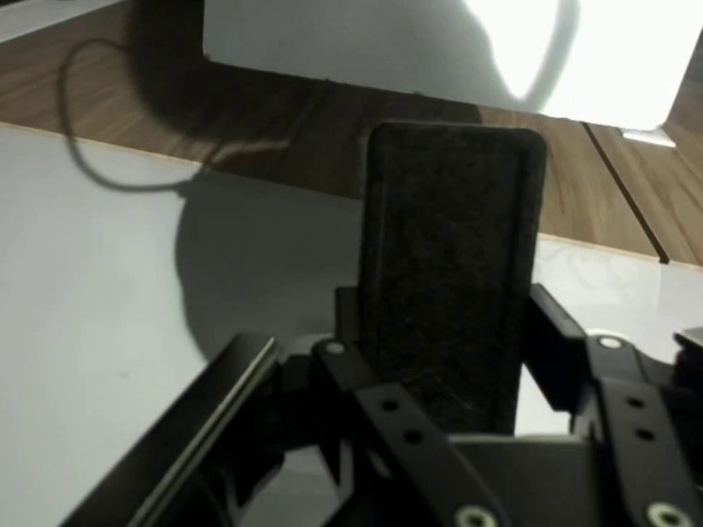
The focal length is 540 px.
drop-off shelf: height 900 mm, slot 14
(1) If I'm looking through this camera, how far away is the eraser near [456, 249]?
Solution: 16.0cm
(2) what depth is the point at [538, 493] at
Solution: 8.4cm
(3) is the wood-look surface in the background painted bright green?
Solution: no, it's brown
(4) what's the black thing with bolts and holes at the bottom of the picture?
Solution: a robot gripper
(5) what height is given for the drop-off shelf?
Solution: 900 mm
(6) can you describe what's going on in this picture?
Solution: a black gripper is holding up a dark rectangular block with rounded corners. behind it there's a white surface, some brown wood-look panelling and a white panel with a bright glare on it. a big shadow with a loop of cable falls across the left side.
